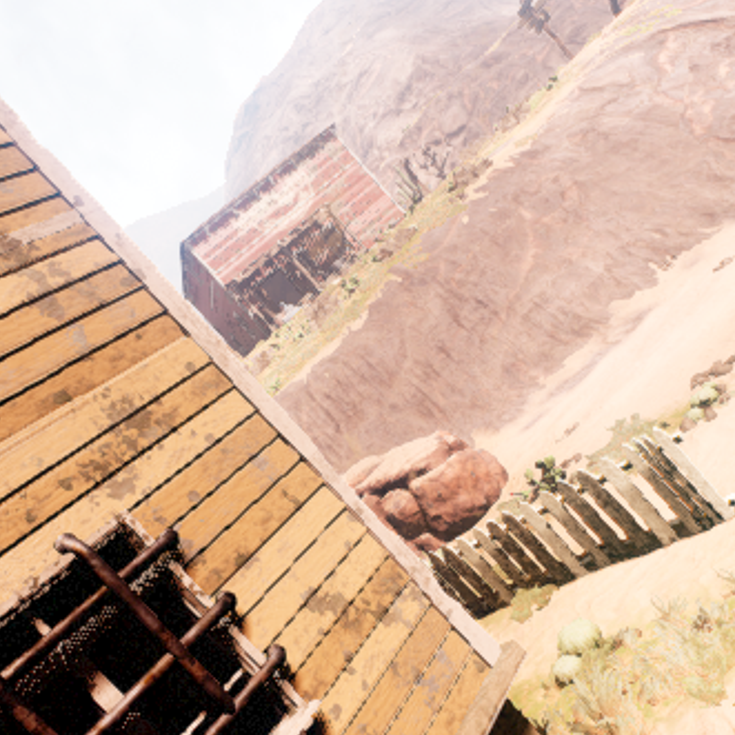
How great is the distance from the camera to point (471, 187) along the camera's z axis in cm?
2332

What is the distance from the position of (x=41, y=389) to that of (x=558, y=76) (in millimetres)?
27715

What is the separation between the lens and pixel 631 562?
6.81 m

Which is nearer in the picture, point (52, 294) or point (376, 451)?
point (52, 294)

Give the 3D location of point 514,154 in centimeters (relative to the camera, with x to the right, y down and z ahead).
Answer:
(441, -634, 2318)

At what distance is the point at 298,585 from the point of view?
13.4 feet

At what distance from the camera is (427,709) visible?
410cm

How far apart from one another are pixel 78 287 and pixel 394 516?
9.13m

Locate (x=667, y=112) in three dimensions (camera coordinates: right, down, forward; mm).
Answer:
(8209, -6866, 21319)

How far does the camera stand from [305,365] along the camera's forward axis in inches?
843

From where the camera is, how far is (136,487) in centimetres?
383

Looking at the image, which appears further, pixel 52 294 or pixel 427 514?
pixel 427 514

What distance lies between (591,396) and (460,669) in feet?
33.2

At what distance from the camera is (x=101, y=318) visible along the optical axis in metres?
4.32

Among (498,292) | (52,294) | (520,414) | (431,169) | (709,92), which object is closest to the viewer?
(52,294)

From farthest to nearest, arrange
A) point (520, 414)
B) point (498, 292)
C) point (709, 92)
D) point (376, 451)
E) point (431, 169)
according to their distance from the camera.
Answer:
point (431, 169) > point (709, 92) > point (498, 292) > point (376, 451) > point (520, 414)

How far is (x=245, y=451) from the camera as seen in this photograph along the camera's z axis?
438 centimetres

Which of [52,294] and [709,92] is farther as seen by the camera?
[709,92]

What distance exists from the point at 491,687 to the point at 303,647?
1338mm

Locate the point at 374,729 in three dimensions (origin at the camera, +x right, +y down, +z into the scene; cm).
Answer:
(4, 208, 383)

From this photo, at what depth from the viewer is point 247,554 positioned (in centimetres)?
399

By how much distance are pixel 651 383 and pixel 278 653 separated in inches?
374

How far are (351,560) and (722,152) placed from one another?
61.9ft
